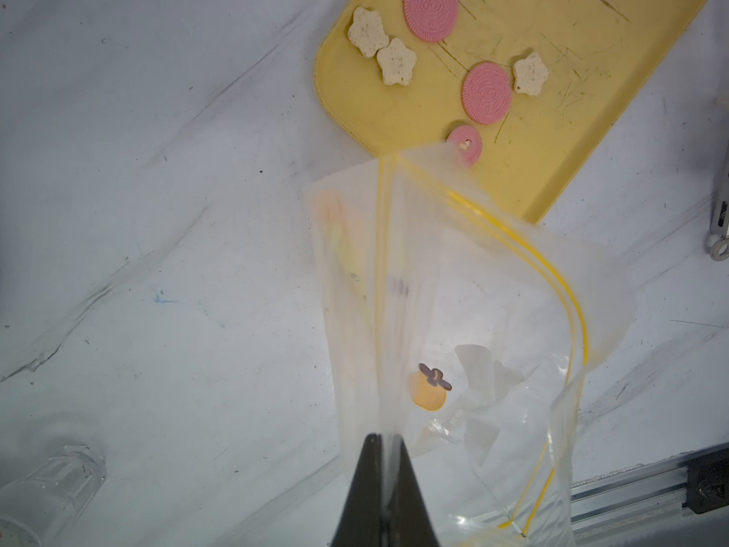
The camera sees the point at (647, 441) at a depth of 34.0 cm.
The camera sees the point at (657, 384) at a depth of 32.6 cm.
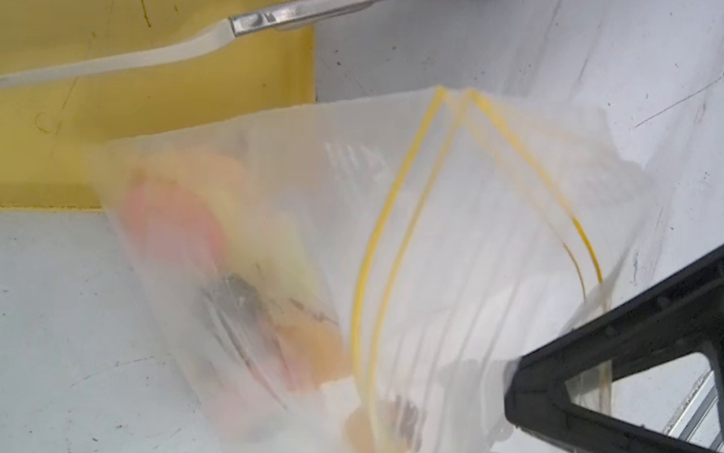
The camera sees the point at (681, 91) at a depth of 34.2 cm.
The camera sees the point at (713, 102) at a depth of 35.1 cm.
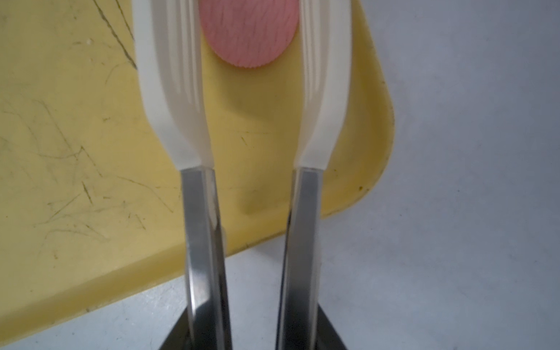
The camera sees the point at (356, 273) at a depth of 12.8 cm.
The camera sees the point at (113, 242) at a depth of 11.2 cm.
